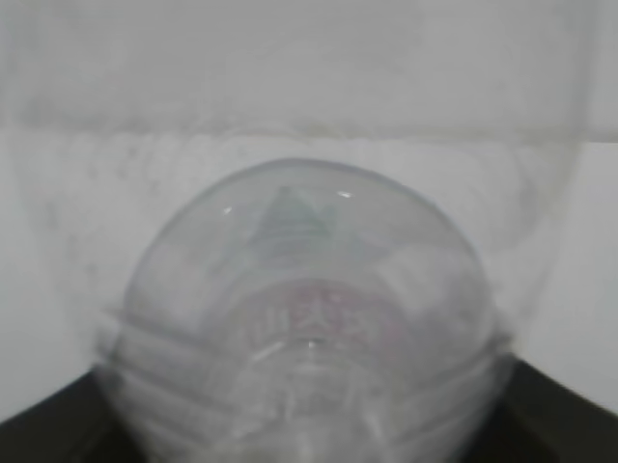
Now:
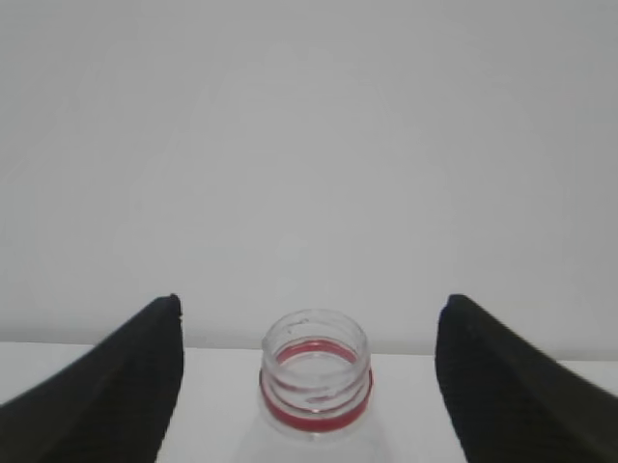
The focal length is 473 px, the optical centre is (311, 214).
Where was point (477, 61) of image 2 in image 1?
out of view
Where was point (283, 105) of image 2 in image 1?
out of view
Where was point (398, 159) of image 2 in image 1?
out of view
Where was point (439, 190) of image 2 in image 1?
out of view
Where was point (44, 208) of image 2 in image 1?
out of view
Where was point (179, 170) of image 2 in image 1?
out of view
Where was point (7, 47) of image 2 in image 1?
out of view
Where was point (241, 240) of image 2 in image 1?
out of view
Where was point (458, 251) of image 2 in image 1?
out of view
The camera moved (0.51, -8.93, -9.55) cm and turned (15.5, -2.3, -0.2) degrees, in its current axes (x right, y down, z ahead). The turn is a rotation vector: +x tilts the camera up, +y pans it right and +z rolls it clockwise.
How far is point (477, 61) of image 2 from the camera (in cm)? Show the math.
Match in image 1: out of view, so can't triangulate
Depth by eye ~ 32.3 cm
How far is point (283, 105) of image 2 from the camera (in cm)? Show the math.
Match in image 1: out of view, so can't triangulate
Depth by eye ~ 34.5 cm
